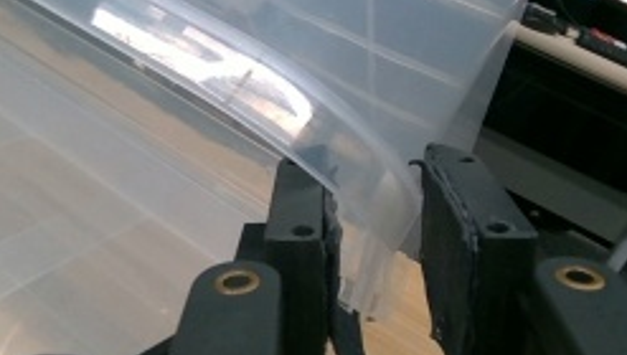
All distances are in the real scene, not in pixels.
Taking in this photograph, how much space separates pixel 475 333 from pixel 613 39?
161.2 cm

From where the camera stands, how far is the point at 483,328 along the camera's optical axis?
7.7cm

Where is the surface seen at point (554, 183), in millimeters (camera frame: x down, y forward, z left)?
(18, 1615, -716)

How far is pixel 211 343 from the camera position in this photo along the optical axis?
6.1 cm

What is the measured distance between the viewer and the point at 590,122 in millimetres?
1841

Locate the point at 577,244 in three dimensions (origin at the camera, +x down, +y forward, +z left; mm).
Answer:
(245, 1990, -963)

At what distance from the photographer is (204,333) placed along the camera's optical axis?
62mm

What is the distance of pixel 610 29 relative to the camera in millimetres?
1451

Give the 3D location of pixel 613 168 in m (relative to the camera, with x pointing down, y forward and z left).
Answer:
(-0.031, 1.877, -1.040)

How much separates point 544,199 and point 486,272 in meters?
1.711

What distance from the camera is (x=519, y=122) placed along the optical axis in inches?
74.79

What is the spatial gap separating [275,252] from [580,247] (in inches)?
84.59

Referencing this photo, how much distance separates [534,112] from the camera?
6.149 feet

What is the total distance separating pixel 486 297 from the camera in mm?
76

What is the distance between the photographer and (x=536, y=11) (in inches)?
55.06
